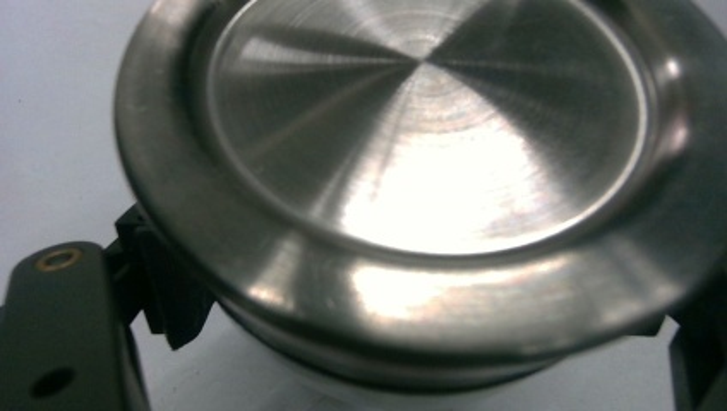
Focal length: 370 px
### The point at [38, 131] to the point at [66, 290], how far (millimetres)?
They're about 145 mm apart.

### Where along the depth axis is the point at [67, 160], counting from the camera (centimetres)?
Approximately 15.9 cm.

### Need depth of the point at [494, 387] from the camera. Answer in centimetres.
Close to 12.0 cm.

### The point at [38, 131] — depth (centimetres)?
Approximately 16.6 cm.

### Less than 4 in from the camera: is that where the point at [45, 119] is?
No.

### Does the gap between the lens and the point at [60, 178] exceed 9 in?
No.

